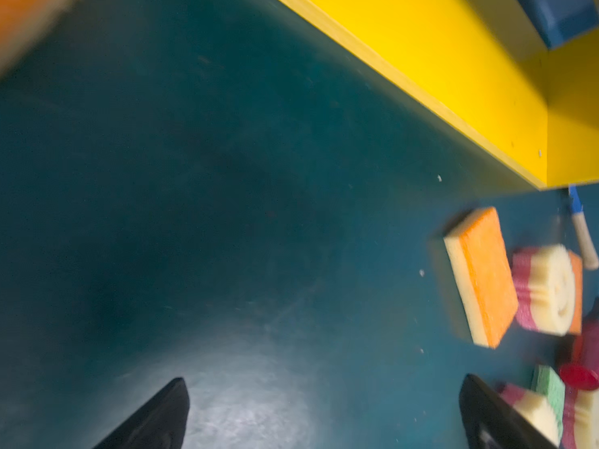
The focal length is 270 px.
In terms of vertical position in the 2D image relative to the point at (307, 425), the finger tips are further up.
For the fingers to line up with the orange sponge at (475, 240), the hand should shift 146 mm to the right.
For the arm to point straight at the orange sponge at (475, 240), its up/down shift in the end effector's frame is 30 mm down.
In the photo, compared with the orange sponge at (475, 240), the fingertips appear lower.
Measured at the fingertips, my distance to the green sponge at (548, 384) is 414 mm.
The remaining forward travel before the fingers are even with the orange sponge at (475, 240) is 161 mm.
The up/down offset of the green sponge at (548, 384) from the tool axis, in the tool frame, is 232 mm down.
